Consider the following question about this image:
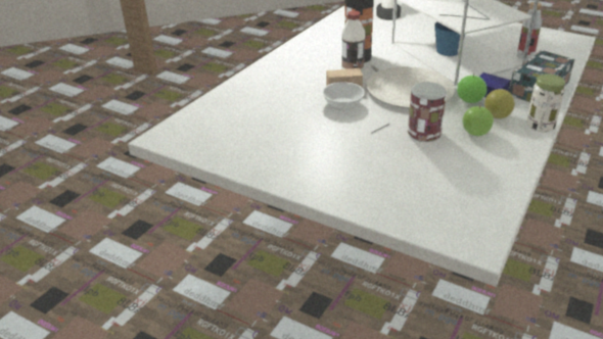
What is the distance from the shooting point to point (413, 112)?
117.1 centimetres

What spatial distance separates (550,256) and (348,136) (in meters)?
1.130

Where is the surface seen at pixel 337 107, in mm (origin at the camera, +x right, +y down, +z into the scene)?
(84, -142, 1306)

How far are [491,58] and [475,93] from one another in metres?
0.284

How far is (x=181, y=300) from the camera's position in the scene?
1878 millimetres

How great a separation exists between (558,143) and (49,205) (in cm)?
216.0

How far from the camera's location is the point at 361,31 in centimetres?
140.2

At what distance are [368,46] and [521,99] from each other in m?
0.420

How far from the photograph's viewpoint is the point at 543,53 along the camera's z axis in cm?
139.4

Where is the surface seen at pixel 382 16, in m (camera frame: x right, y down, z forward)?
(0.256, -0.480, 1.764)

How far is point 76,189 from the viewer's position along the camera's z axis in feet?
7.791

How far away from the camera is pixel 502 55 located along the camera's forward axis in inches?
60.15

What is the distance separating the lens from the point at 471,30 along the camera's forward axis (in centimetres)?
133.5

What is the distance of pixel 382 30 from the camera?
1704 mm

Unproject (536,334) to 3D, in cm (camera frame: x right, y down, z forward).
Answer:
(71.1, 50.0, 169.6)

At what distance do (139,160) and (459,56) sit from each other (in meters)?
1.601

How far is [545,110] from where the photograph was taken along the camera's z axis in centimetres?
117.9
